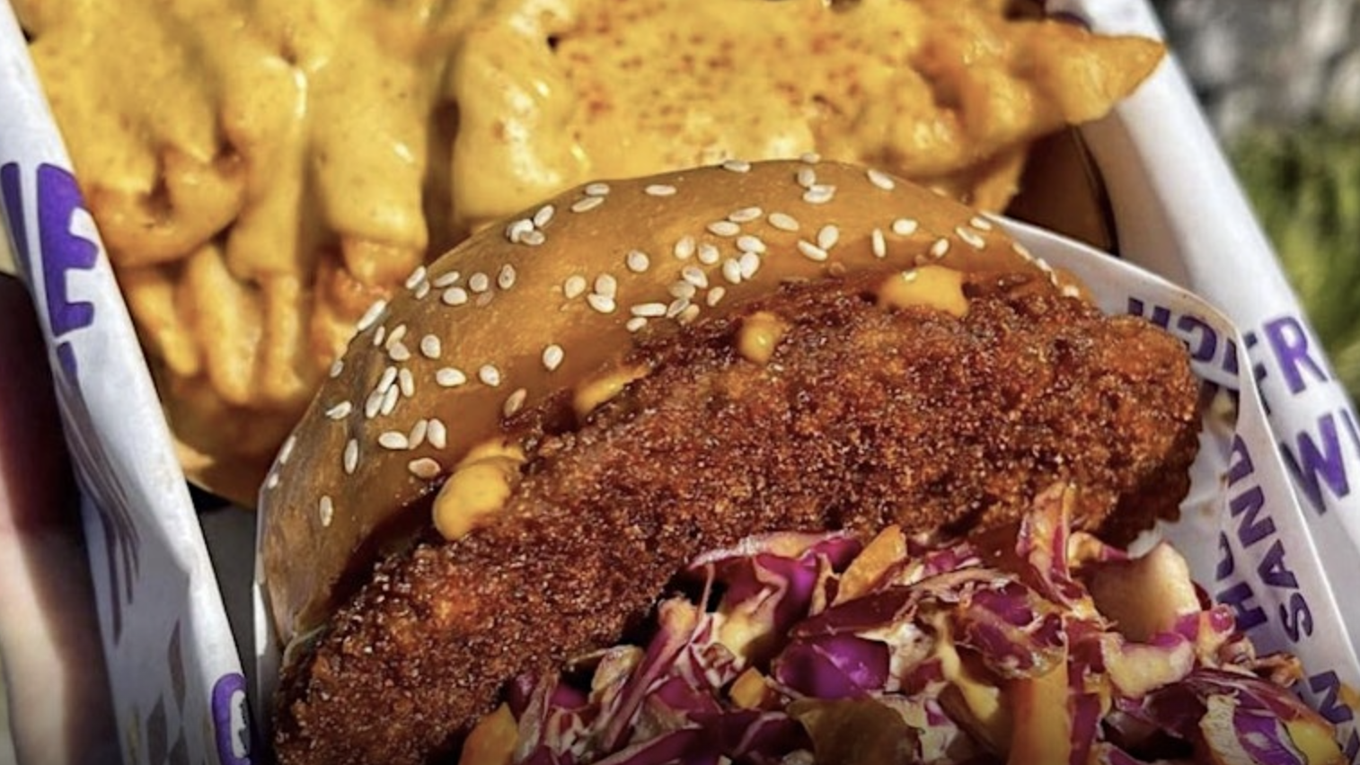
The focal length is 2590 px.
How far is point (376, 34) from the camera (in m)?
0.377
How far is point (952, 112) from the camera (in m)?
0.388
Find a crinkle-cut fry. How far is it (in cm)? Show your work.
Position in the image: (225, 325)
Edges: (206, 246), (245, 405)
Size in the image = sqrt((245 - 206)**2 + (405 - 246)**2) = 164 px
True size ~ 2.5 cm
Distance = focal length * true size / size in the image = 2590 * 2.5 / 164 = 39.5 cm
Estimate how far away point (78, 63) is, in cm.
38.6
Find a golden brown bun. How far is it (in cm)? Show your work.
Position in the image: (576, 326)
Edges: (260, 500), (896, 180)
Size in the image = sqrt((896 - 260)**2 + (500 - 180)**2) = 712 px
True size ~ 9.7 cm
Distance = focal length * true size / size in the image = 2590 * 9.7 / 712 = 35.3 cm
